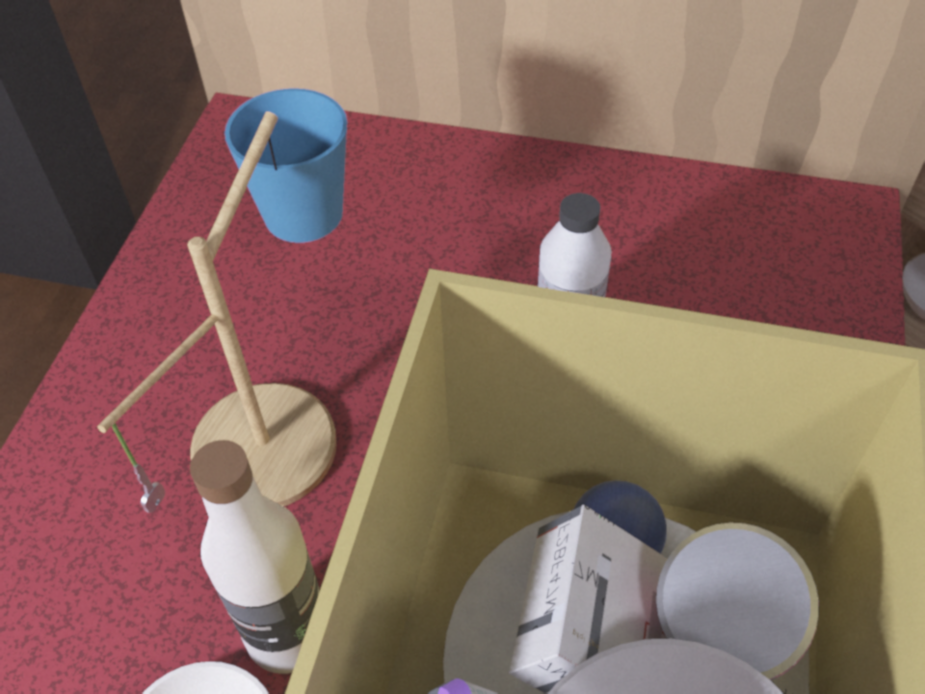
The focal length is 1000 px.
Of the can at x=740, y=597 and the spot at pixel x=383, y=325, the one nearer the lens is the can at x=740, y=597.
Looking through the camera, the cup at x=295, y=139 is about 0.751 metres away.
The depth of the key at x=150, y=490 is 0.656 metres.
